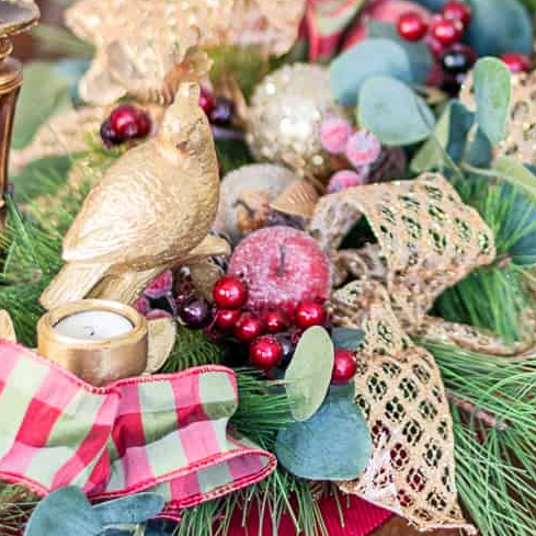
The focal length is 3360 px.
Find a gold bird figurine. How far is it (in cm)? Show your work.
Location: (144, 209)
Edges: (60, 304), (207, 123)
Apparent size = √((207 - 60)² + (304 - 123)²) = 233 px
Physical size ≈ 10.1 cm
Distance from the camera = focal length · physical size / apparent size = 3360 · 10.1 / 233 = 145.6 cm
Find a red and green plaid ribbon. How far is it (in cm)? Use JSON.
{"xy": [106, 432], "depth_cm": 138.8}
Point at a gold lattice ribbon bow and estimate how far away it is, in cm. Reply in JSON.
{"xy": [418, 283], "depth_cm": 154.0}
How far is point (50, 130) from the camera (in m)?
1.71
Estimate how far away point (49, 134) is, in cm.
171.0
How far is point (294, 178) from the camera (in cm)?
162.2
